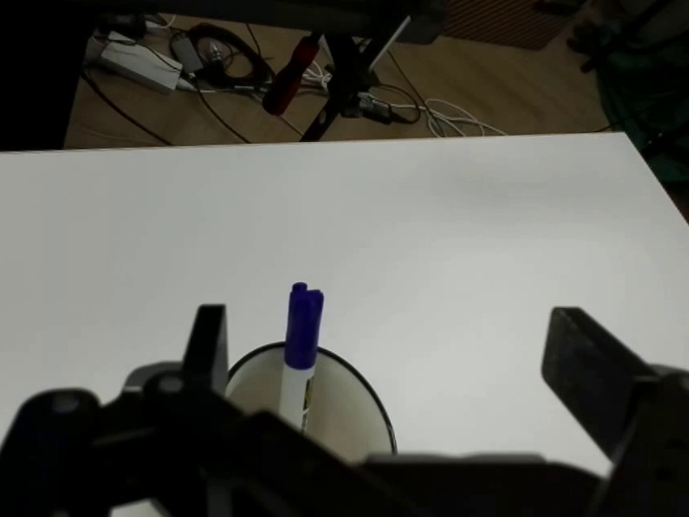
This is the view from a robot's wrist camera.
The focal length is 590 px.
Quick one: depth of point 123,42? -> about 1.4 m
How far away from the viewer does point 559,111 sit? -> about 2.5 m
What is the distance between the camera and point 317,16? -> about 0.5 m
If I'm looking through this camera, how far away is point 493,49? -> about 2.4 m
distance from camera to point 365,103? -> about 1.8 m
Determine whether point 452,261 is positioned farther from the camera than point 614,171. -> nope
